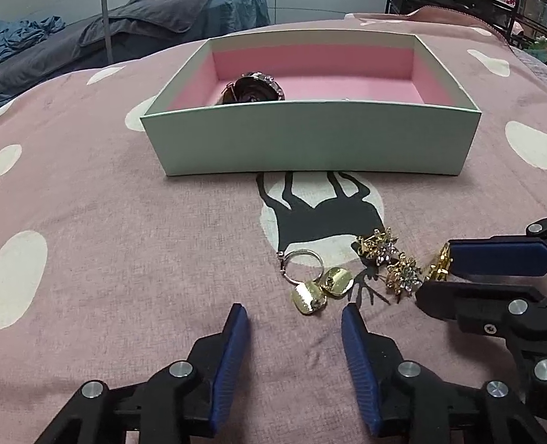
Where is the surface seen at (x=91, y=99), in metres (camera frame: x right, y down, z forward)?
(-0.212, -0.143, 0.289)

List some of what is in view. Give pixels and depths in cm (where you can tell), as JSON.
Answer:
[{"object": "watch", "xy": [252, 89], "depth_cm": 20.8}, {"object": "gold ring", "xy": [438, 263]}, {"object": "pink dotted cloth", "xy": [94, 220], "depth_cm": 16.5}]

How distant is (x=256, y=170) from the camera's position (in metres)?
0.188

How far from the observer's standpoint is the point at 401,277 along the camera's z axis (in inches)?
5.08

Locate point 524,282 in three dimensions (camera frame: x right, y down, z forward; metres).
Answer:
(0.126, 0.029, 0.113)

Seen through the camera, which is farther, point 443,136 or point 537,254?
point 443,136

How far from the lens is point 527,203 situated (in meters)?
0.146

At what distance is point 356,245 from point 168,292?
93 mm

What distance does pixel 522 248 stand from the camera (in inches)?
3.73

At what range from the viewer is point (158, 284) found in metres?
0.136

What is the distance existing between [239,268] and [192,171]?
83mm

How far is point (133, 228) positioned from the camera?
160mm

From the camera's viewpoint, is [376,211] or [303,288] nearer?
[303,288]

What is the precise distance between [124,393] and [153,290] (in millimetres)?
66

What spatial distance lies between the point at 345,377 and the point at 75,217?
18.0cm

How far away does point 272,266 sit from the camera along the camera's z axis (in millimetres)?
144

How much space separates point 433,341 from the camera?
10.7 centimetres

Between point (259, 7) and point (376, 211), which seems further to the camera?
point (259, 7)
